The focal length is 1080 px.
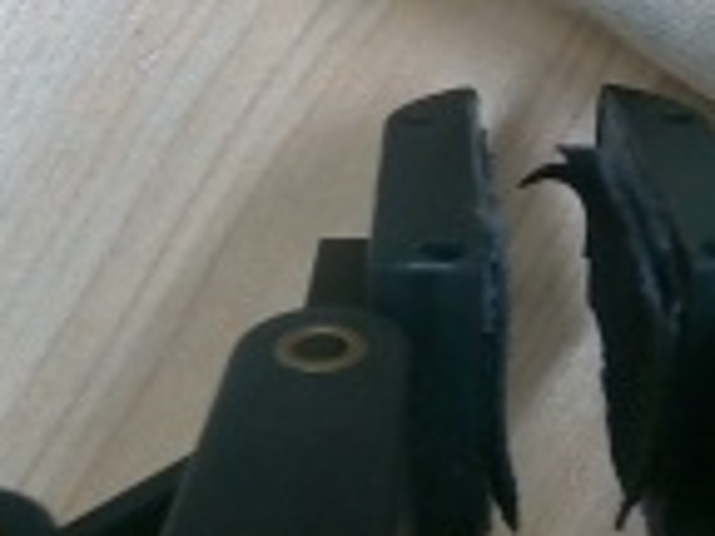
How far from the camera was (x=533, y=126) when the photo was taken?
0.375ft

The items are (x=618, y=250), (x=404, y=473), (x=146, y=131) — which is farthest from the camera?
(x=146, y=131)

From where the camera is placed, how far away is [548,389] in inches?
4.52

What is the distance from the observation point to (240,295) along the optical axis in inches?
4.48

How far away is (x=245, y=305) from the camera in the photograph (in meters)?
0.114

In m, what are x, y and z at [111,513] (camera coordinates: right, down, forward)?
(-0.015, 0.015, 0.071)

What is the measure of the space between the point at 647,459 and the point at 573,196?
0.114 ft

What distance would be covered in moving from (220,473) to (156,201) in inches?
2.14

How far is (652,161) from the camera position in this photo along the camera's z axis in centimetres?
8.8

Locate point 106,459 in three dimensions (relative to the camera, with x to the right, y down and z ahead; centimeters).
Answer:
(-2.5, 1.9, 11.4)

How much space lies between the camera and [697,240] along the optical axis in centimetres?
7.8

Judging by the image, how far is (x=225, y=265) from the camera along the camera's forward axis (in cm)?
11.4

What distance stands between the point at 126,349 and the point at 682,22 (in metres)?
0.064

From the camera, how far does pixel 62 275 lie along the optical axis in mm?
113

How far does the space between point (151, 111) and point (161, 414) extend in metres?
0.031

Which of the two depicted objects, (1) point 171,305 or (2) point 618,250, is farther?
(1) point 171,305

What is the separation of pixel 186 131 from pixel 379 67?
21mm

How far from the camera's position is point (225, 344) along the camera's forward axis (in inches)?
4.48

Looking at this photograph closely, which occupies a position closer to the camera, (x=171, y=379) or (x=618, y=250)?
(x=618, y=250)

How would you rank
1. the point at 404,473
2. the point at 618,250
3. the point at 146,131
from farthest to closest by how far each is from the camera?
1. the point at 146,131
2. the point at 618,250
3. the point at 404,473

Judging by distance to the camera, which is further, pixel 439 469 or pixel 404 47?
pixel 404 47

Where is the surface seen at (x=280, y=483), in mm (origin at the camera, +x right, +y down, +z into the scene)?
(-4, 12, 63)
